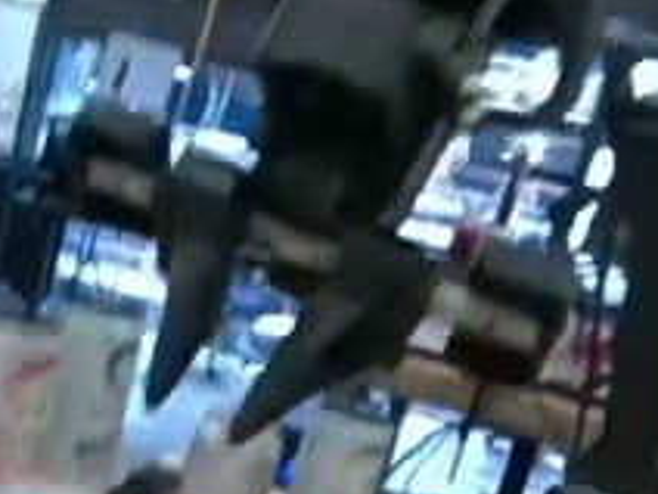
1. In the actual world, pixel 100,448 is how far from pixel 628,355? (in centimeters) Number only.
36.5
2. In the actual world, pixel 628,343 is how far from pixel 318,144? (in centimeters) Number only.
42.2
3. In the actual world, pixel 550,281 is how far from pixel 364,203? (in centimeters) Number only.
6.5
4. What is the distance between the camera and pixel 364,203? (in centimeters) Number only.
36.0
5. Tell me which of pixel 100,448 and pixel 550,281 sits nearer to the lens.
pixel 550,281
6. Please tell me the depth of pixel 311,386 as seen from the camera. (in centimeters) Number only.
33.2
